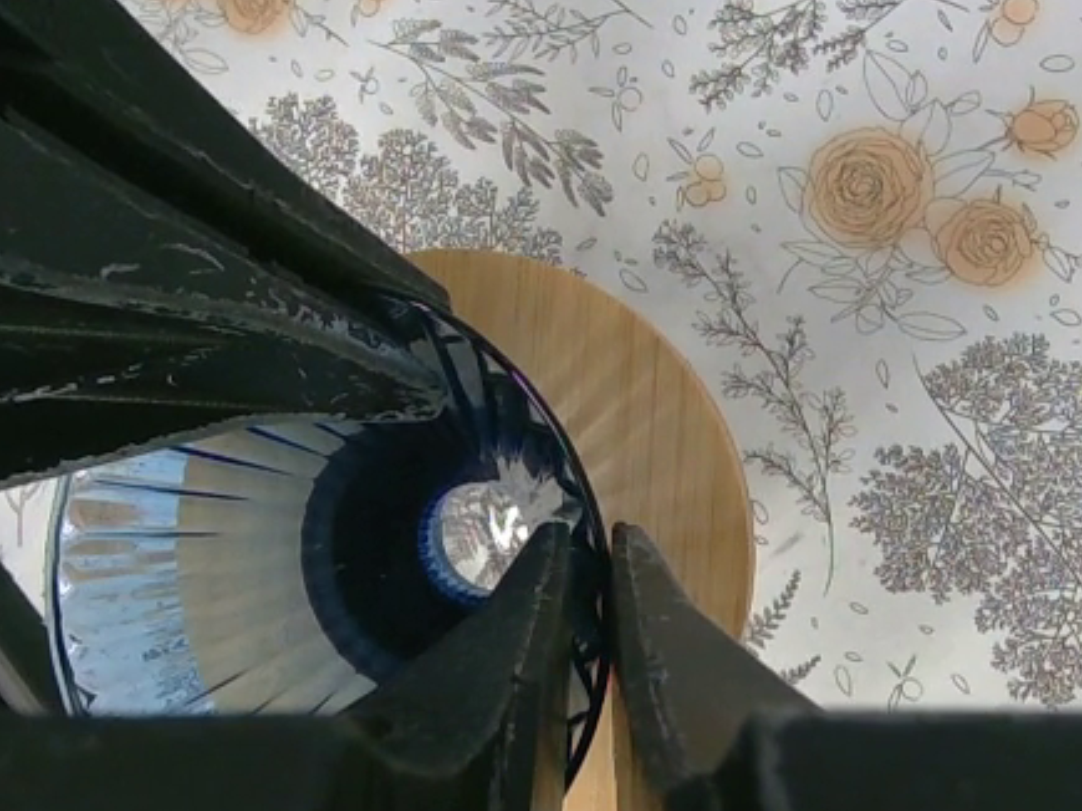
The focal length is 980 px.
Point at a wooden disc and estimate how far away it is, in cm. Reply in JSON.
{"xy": [645, 426], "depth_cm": 18.2}
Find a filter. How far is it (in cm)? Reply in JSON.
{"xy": [252, 570], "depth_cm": 18.8}
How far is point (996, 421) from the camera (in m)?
0.302
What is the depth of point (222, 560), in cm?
18.3
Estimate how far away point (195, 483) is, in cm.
17.7
